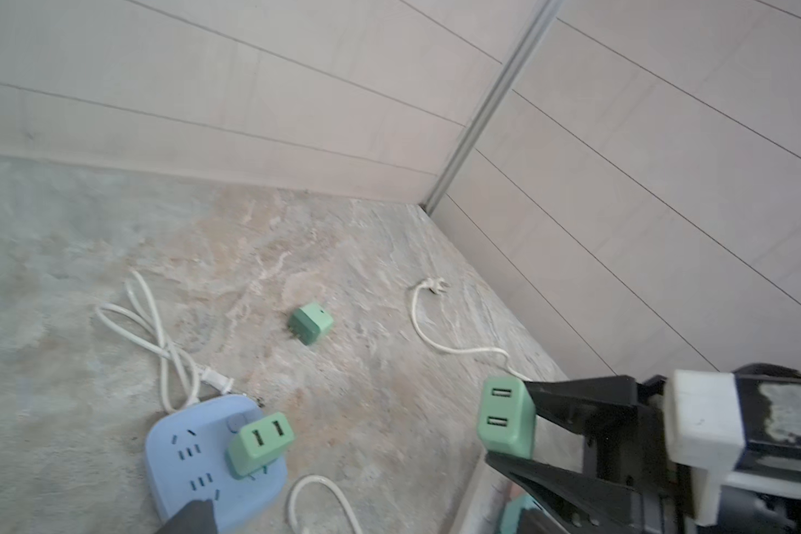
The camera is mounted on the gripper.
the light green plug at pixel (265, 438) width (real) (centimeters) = 3.2
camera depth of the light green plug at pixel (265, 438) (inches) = 11.1
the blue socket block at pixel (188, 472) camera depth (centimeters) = 28.6
